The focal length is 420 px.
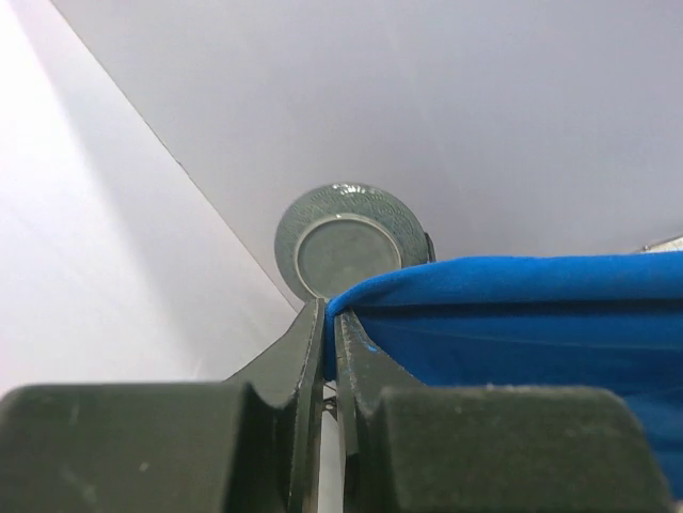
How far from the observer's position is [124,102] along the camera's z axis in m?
0.640

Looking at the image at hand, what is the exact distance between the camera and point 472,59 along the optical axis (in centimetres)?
59.5

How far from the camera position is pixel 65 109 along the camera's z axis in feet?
1.724

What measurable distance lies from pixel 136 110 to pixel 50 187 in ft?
0.828

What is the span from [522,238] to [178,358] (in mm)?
590

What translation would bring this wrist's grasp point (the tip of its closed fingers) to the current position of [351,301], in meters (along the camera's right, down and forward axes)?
(0.007, -0.004, -0.011)

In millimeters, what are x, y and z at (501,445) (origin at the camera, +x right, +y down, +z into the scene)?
(12, 14, 31)

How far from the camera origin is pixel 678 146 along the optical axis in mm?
639

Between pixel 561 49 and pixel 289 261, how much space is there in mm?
484

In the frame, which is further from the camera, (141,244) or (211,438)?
(141,244)

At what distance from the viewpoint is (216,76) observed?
2.040 ft

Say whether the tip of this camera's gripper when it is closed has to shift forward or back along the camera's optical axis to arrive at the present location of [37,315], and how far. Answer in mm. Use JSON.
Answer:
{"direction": "forward", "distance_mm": 230}

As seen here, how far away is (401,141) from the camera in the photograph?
659mm

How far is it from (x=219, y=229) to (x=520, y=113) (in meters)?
0.512

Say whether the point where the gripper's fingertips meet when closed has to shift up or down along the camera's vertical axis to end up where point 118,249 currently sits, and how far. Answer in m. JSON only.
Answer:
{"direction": "up", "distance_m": 0.031}

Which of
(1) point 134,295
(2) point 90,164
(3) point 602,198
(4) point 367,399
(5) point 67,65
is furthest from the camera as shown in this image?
(3) point 602,198

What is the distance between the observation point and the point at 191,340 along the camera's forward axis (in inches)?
20.99

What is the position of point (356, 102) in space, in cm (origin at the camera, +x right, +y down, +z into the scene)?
(3.6, -23.9, 63.2)

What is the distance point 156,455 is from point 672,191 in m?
0.868

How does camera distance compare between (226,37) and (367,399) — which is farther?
(226,37)

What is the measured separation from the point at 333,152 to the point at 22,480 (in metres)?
0.670

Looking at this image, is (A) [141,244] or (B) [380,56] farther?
(B) [380,56]

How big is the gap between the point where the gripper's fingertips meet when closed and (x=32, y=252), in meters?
0.391

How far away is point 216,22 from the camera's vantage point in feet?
1.924

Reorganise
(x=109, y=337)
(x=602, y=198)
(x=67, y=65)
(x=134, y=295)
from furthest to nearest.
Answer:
(x=602, y=198), (x=67, y=65), (x=134, y=295), (x=109, y=337)

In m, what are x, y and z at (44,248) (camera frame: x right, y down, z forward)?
(-0.291, -0.012, 0.418)

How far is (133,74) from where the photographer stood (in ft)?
2.058
